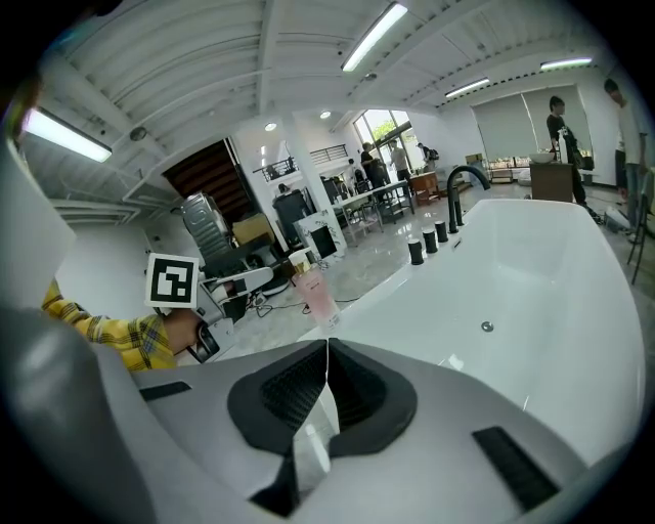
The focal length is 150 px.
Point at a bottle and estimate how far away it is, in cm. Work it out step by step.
Pixel: (308, 278)
Endpoints: (302, 297), (326, 285)
Size in the image = sqrt((326 - 302)^2 + (297 - 285)^2) = 27 px
True size: about 6.3 cm
Distance = focal length * true size / size in the image = 150 * 6.3 / 27 = 35.0 cm
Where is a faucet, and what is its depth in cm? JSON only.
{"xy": [453, 205], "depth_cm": 53.7}
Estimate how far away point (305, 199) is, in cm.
289.2
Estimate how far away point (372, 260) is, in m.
1.949
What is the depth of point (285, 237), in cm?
270.8
